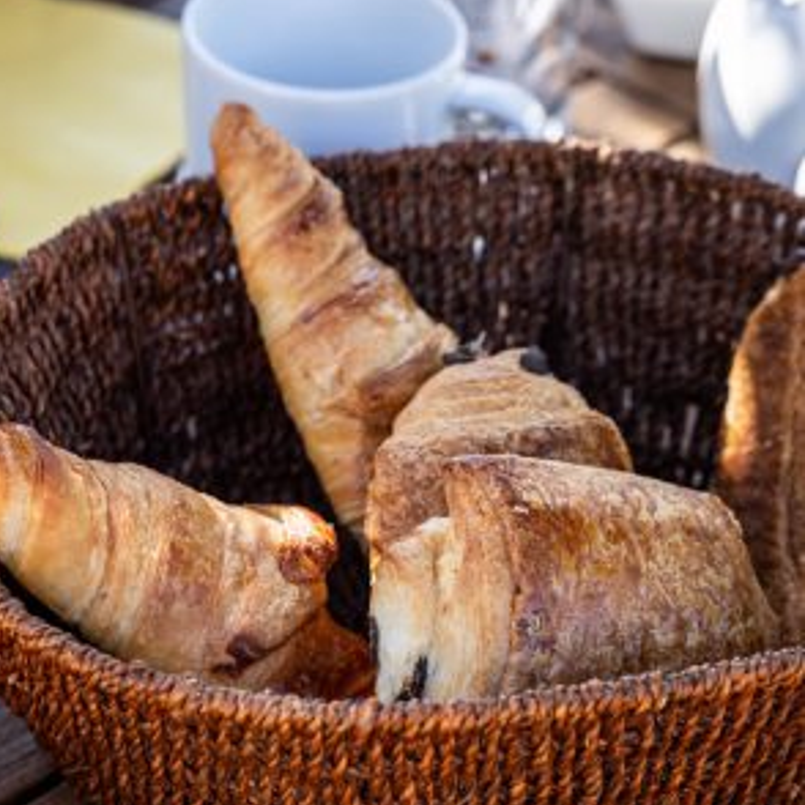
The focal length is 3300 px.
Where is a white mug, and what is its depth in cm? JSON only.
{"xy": [335, 58], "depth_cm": 105.0}
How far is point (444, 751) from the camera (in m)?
0.774
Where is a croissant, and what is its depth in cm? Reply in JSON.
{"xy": [157, 562], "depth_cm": 82.0}
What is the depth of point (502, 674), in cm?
80.2
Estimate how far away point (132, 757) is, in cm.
80.1
